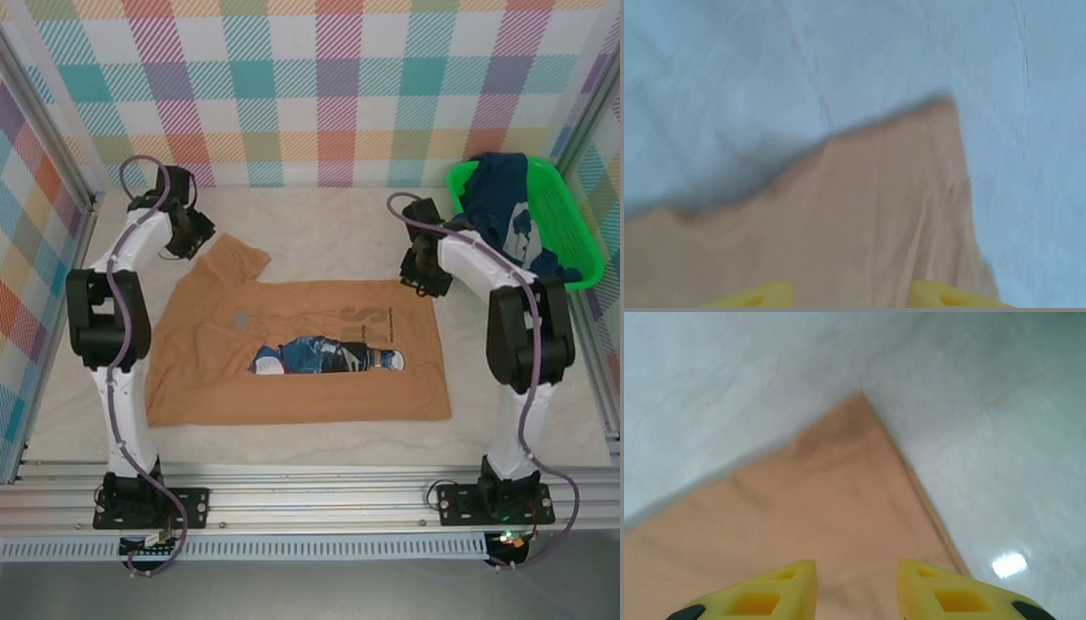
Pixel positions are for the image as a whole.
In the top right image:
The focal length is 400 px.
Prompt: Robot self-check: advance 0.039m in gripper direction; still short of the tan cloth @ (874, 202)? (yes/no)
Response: Yes.

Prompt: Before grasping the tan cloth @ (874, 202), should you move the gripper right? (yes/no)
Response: Yes.

